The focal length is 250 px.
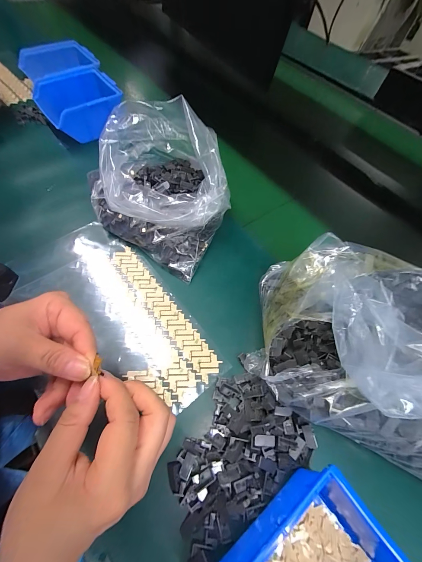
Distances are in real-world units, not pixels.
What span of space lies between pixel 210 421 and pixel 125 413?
151mm

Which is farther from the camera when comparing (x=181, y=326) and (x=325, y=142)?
(x=325, y=142)

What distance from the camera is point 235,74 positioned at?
0.692 metres

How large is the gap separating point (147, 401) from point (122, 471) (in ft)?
0.132

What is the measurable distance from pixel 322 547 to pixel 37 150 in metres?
0.691

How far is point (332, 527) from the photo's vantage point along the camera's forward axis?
0.756 ft

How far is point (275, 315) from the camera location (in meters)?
0.280

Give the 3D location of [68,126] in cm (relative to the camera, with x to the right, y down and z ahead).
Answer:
(-25.7, -27.9, 44.5)

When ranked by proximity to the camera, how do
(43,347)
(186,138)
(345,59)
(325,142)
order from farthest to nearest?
(345,59) > (325,142) > (186,138) > (43,347)

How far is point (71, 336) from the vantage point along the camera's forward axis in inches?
7.21

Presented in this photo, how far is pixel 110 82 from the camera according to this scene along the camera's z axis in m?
0.470

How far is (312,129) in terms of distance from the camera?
602 millimetres

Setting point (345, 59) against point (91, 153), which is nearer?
point (91, 153)

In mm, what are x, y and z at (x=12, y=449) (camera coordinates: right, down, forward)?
(-224, 191, 279)

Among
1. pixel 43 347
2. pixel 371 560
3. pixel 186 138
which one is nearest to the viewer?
pixel 43 347

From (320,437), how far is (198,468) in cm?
13.3

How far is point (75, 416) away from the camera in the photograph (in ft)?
0.494

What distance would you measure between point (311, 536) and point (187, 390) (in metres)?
0.170

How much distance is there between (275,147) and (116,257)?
520 mm

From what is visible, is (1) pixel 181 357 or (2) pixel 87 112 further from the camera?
(2) pixel 87 112

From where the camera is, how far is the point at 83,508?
0.127 meters

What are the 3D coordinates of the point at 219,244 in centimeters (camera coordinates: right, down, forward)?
(1.4, -5.5, 37.7)

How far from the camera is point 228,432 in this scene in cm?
25.3
